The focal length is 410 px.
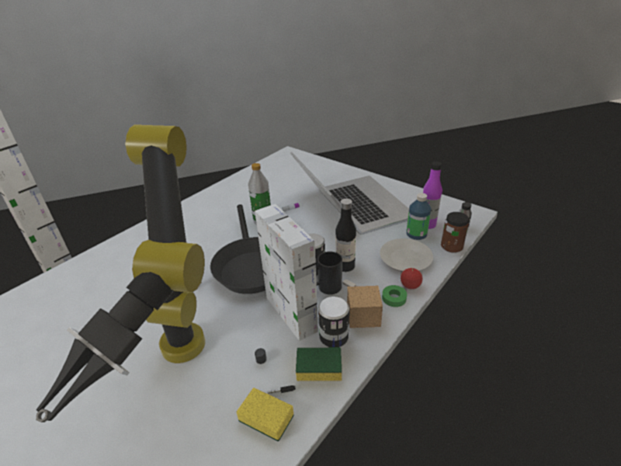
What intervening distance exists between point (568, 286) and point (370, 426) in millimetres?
1319

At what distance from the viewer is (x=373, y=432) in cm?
155.7

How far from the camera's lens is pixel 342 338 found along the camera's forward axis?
1008 millimetres

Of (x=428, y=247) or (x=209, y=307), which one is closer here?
(x=209, y=307)

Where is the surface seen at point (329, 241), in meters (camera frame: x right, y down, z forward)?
(0.063, 0.030, 1.379)

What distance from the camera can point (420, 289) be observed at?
1.181m

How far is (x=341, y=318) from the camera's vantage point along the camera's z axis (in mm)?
966

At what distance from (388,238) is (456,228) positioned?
0.226m

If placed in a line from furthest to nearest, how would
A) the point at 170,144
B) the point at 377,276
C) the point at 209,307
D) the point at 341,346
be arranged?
the point at 377,276 > the point at 209,307 > the point at 341,346 > the point at 170,144

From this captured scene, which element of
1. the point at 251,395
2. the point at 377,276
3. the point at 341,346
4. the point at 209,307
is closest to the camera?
the point at 251,395

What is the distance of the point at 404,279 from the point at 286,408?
1.610 ft

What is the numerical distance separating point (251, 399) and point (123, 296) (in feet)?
1.229

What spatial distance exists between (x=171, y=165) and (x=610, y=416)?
1800mm

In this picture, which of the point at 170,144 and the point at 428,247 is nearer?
the point at 170,144

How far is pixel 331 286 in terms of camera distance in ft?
3.799

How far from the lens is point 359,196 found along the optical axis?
62.21 inches

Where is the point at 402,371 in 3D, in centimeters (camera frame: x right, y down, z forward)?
(39.1, 59.0, 176.5)

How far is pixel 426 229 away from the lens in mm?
1355

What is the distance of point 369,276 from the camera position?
1232mm

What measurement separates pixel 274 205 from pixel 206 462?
1.866 feet

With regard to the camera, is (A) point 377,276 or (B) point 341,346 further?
(A) point 377,276

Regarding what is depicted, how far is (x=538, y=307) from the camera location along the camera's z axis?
202.8cm

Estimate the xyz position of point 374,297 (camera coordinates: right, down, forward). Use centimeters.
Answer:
(16.3, 16.5, 105.4)
